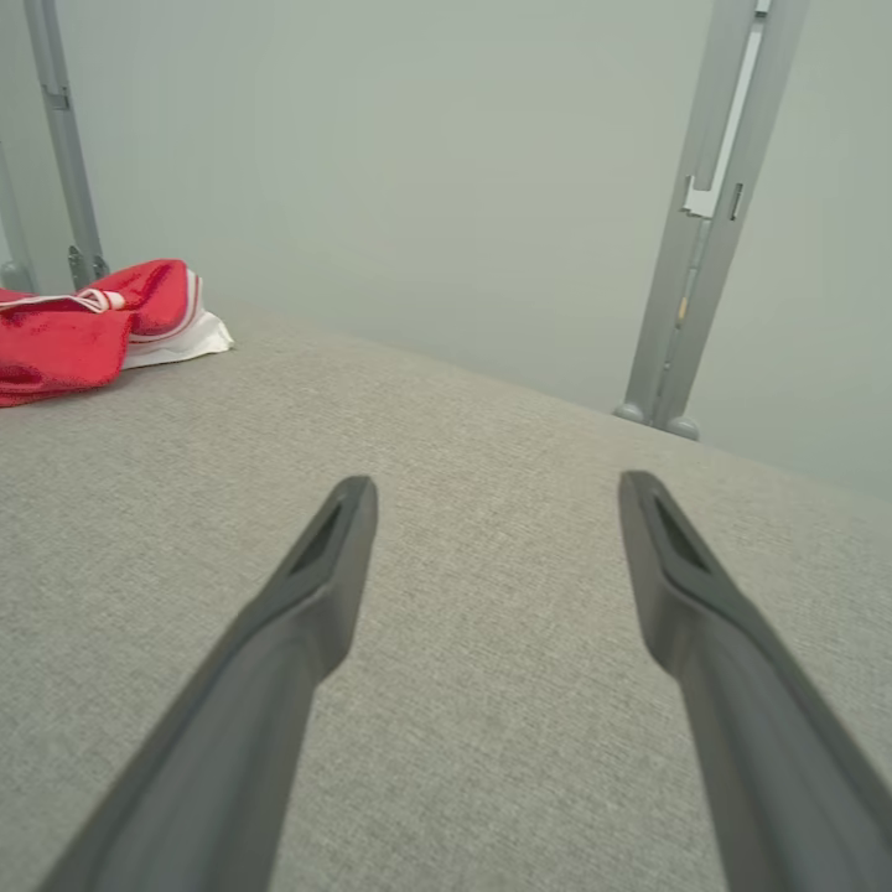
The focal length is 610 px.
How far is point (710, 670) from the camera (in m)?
0.07
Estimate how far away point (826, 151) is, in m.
0.56
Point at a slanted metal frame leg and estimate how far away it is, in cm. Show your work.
Pixel: (699, 237)
Edges: (670, 199), (743, 218)
Span in pixels = sqrt((743 - 670)^2 + (218 - 199)^2) = 75 px
Real span ≈ 7.6 cm
Depth = focal length * real span / span in pixels = 610 * 7.6 / 75 = 61.8 cm
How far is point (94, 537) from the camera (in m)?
0.28
